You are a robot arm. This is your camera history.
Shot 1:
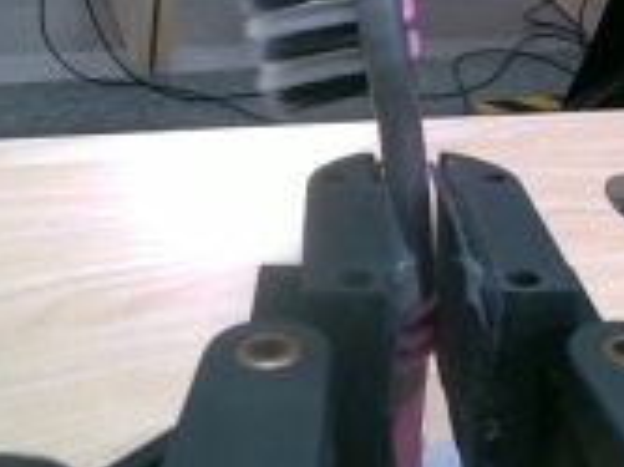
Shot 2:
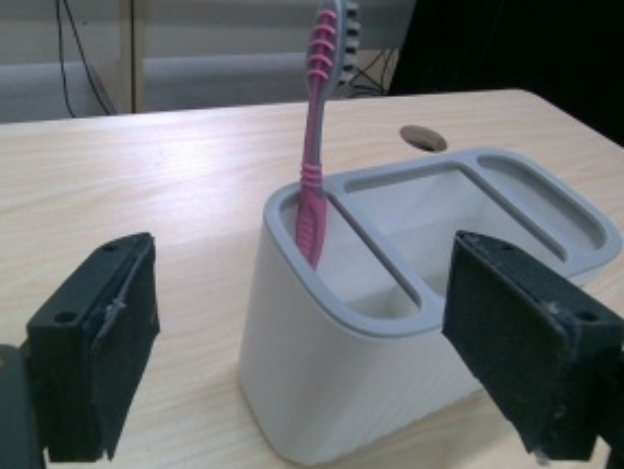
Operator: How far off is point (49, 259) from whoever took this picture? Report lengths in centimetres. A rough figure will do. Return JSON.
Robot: {"answer_cm": 27}
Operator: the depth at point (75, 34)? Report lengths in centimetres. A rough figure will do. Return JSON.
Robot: {"answer_cm": 125}
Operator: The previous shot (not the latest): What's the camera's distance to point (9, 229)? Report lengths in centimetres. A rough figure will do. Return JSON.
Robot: {"answer_cm": 35}
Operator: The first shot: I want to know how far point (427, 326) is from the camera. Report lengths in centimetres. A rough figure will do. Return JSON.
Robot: {"answer_cm": 10}
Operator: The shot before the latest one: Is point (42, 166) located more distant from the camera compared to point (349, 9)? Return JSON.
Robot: {"answer": true}
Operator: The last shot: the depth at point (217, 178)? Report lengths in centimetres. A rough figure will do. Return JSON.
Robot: {"answer_cm": 37}
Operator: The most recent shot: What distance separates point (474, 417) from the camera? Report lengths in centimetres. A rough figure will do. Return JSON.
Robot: {"answer_cm": 27}
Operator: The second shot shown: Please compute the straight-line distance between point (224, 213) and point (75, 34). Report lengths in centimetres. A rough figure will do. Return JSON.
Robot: {"answer_cm": 121}
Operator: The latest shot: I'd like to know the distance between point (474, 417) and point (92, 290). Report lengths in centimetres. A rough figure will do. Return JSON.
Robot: {"answer_cm": 24}
